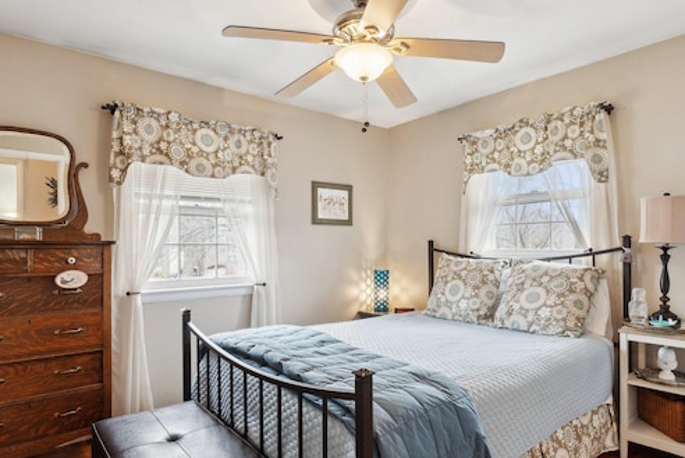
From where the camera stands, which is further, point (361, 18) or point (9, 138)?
point (9, 138)

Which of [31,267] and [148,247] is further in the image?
[148,247]

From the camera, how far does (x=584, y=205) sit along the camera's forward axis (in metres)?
2.87

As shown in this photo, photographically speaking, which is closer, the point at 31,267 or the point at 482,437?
the point at 482,437

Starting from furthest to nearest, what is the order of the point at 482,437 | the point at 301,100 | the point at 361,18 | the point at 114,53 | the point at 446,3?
the point at 301,100
the point at 114,53
the point at 446,3
the point at 361,18
the point at 482,437

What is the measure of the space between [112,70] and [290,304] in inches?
84.5

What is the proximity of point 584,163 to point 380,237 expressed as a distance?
2.03m

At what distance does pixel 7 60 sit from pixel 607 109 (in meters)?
3.69

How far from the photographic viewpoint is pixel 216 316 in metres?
3.32

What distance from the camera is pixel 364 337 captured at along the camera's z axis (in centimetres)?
251

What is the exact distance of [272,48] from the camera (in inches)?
108

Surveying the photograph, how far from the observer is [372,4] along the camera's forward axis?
1678mm

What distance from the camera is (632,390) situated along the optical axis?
96.7 inches

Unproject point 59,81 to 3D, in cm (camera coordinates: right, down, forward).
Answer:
(-175, -91, 279)

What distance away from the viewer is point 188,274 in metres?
3.29

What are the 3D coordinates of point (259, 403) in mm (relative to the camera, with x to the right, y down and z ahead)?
(-335, 713, 1716)

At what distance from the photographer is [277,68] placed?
3050 mm

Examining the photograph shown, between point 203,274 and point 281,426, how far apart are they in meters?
2.02

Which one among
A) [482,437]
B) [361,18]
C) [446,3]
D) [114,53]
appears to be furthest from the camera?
[114,53]

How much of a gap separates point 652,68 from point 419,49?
167 cm

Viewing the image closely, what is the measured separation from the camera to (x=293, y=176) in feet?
12.4

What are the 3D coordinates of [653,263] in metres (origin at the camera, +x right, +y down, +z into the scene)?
(1.94, 0.22, 2.53)

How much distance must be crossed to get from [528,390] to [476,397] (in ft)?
1.18
